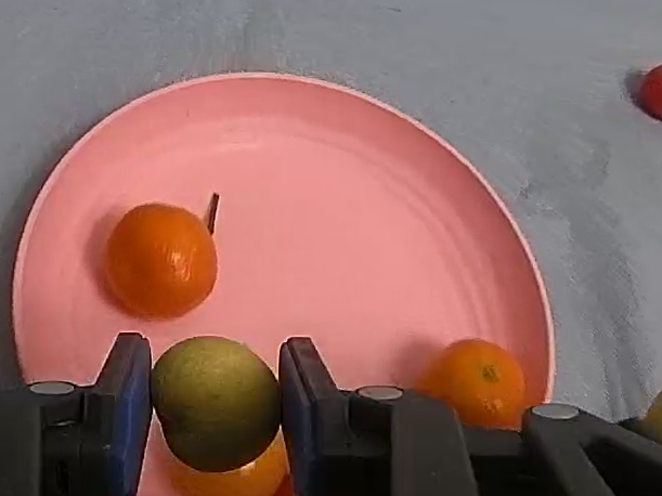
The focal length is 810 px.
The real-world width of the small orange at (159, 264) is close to 0.038 metres.
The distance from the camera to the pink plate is 0.318 metres.
